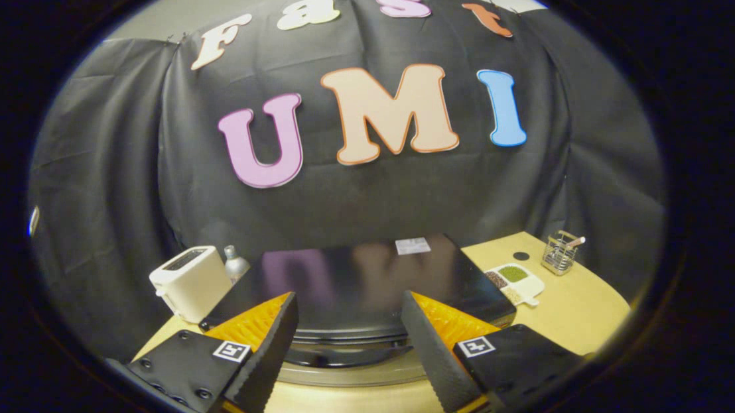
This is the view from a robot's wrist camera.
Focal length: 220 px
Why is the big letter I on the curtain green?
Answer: The letter I is actually blue, not green.
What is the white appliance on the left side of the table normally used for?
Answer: Toasting bread.
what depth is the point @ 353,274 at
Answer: 27.5 cm
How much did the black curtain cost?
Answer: The photo can't show its price.
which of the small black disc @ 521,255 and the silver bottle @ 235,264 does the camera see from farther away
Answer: the small black disc
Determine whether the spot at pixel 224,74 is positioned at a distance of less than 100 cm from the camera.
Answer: yes
